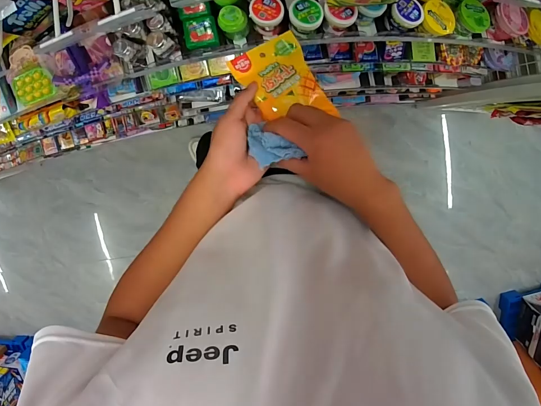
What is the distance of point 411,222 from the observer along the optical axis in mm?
400

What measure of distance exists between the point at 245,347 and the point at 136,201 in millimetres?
1393

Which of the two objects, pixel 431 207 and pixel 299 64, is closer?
pixel 299 64

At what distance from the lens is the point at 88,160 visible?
1.408m

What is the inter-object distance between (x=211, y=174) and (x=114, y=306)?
0.668 ft

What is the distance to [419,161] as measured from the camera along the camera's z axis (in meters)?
1.387

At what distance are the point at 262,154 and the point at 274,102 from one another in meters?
0.080

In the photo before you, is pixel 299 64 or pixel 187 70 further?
pixel 187 70

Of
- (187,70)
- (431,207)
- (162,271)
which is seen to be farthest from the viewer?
(431,207)

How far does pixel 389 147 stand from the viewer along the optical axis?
1.467 m

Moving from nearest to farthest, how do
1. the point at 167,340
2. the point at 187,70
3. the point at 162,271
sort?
the point at 167,340 < the point at 162,271 < the point at 187,70

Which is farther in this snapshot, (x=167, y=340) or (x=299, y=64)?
(x=299, y=64)

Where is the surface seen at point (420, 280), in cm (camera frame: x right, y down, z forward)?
(19.4, 9.0, 40.2)

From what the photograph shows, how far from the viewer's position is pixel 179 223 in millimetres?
399

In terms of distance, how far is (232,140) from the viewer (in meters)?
0.391

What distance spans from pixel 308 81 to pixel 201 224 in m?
0.225

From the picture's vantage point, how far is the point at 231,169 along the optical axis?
0.399m

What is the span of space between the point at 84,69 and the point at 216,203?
0.375 meters

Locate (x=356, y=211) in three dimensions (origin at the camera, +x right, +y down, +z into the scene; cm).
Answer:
(10.2, 0.8, 40.1)

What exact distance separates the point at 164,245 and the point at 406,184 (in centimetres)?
130.3

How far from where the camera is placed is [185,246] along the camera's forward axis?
39.8cm

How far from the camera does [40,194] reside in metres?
1.506

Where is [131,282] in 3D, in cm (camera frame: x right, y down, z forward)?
(-16.9, 9.6, 39.0)
